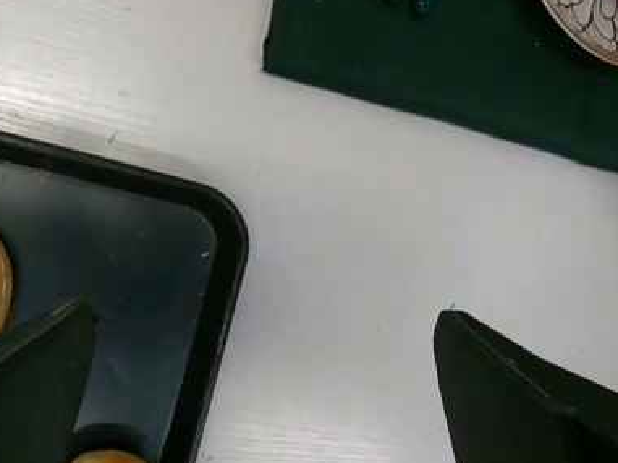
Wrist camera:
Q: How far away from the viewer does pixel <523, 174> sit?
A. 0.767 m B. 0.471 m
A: B.
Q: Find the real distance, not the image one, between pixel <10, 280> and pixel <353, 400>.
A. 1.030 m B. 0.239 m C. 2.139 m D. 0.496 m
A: B.
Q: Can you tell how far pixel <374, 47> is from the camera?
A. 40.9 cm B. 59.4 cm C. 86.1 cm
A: A.
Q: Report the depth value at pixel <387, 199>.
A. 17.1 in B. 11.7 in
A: A.
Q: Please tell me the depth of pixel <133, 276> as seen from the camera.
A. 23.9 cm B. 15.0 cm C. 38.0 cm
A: C.
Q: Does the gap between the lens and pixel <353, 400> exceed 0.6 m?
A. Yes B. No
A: B.
